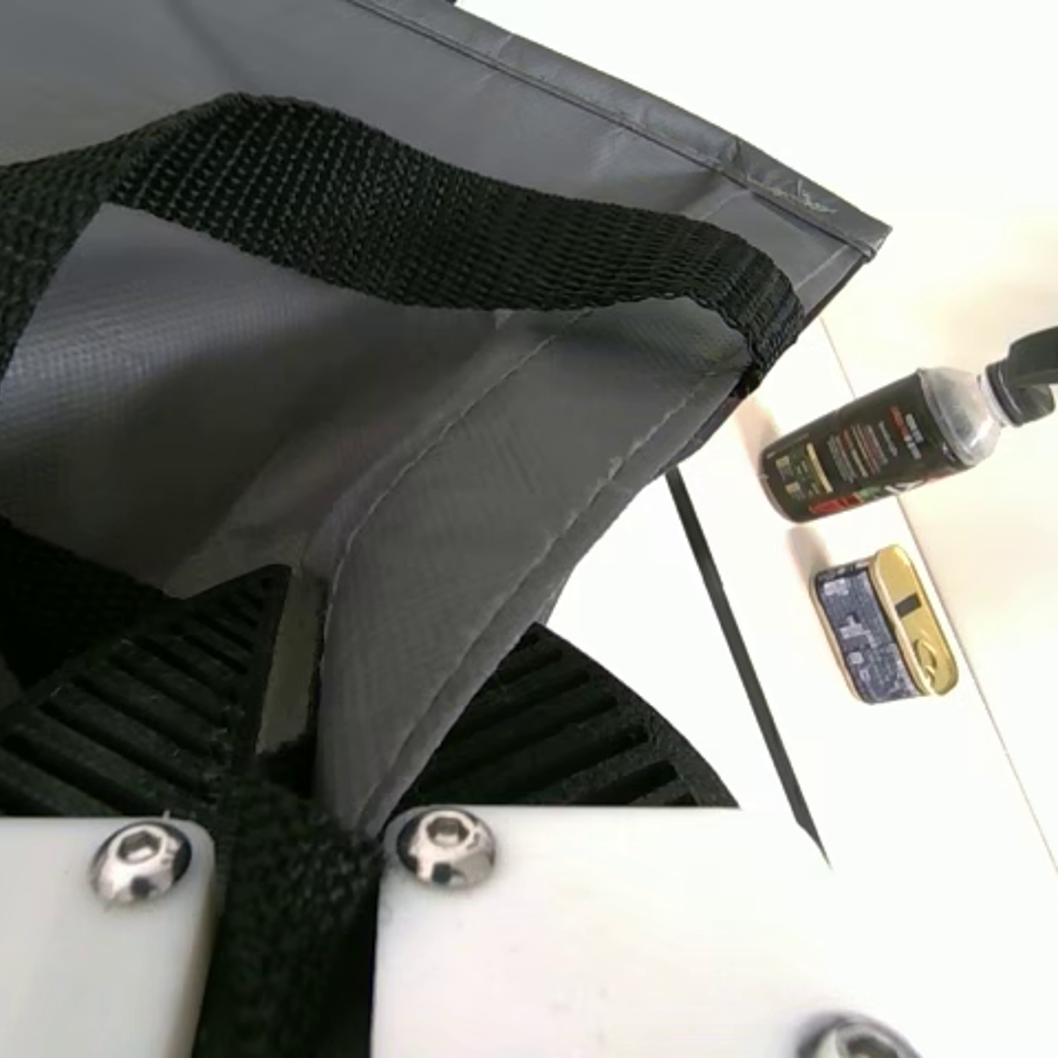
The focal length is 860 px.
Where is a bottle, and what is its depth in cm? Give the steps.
Location: (924, 428)
Opposite edges: (924, 369), (958, 471)
Size in the image = √((958 − 924)² + (471 − 369)²) = 108 px
Physical size ≈ 7.1 cm
Depth = focal length × physical size / size in the image = 860 × 7.1 / 108 = 56.5 cm
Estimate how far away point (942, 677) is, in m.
0.627
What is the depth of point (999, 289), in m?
0.654
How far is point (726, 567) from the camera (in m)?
0.535
